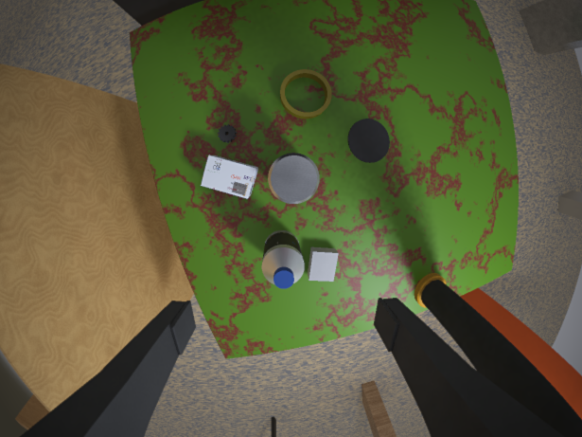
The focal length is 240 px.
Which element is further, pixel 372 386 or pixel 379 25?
pixel 372 386

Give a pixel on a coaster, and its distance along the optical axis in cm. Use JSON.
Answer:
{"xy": [368, 140], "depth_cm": 43.6}

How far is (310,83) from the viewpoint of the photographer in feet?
1.344

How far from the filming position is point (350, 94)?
418 mm

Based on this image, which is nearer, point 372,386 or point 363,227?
point 363,227

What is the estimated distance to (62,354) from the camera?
0.268 meters

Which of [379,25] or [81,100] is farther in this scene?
[81,100]

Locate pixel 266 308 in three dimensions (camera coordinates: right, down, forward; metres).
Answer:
(-0.054, 0.199, 0.511)

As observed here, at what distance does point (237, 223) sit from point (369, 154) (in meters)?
0.288

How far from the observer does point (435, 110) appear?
429 mm

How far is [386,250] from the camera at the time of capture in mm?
495

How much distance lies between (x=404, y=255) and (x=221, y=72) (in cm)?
53.7

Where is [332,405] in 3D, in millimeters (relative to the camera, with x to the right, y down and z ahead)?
(417, 1796, 1846)

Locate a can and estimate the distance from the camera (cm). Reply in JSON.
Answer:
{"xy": [293, 178], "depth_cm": 34.1}

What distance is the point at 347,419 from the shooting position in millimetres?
1941

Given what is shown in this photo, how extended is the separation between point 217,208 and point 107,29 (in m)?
1.848

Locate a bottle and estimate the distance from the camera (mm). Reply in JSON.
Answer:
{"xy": [282, 259], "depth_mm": 363}

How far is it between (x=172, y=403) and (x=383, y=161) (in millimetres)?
2767

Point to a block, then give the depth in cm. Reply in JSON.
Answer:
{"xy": [322, 264], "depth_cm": 46.5}

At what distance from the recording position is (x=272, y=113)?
42.0 cm

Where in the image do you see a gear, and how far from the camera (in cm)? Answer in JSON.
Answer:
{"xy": [230, 134], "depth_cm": 41.0}

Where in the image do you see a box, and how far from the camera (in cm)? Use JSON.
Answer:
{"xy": [229, 176], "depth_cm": 39.1}

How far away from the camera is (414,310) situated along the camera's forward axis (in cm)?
54.1
